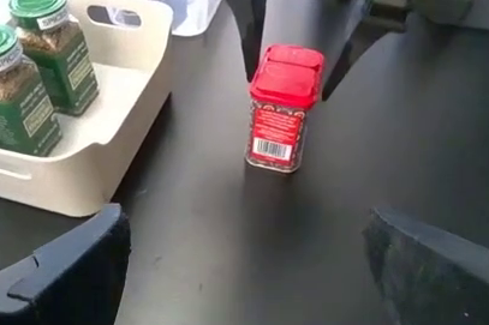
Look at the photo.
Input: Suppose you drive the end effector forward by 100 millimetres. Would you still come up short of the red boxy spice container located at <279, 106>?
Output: yes
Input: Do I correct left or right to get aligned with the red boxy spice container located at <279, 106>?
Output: right
